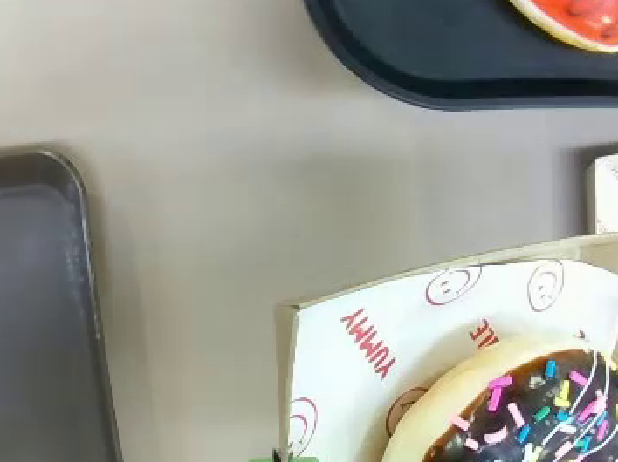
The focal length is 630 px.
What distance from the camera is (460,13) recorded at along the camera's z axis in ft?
1.14

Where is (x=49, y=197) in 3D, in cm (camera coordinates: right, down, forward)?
(-15.3, -2.2, 35.4)

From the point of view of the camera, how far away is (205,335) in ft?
1.21

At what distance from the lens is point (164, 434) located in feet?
1.23

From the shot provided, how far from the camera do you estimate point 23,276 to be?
1.173 ft

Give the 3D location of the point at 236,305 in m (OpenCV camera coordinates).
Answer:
(-0.042, 0.044, 0.367)

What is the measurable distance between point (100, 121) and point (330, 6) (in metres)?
0.15

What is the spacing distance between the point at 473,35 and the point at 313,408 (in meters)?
0.28

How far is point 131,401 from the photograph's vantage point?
1.215 ft

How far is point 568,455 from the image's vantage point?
0.508 feet

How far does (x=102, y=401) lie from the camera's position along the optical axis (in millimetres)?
367

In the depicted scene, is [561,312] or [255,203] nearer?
[561,312]

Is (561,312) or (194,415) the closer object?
(561,312)

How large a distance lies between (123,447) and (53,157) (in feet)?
0.61

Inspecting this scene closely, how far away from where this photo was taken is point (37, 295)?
1.178ft

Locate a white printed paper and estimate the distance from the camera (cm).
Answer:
(416,326), 14.4 cm

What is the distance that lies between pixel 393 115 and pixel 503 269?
8.75 inches
